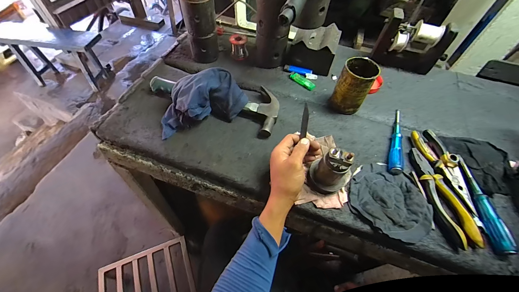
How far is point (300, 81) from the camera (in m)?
0.608
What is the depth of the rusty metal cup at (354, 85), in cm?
53.4
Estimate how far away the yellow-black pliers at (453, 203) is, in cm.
42.9
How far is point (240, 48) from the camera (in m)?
0.660
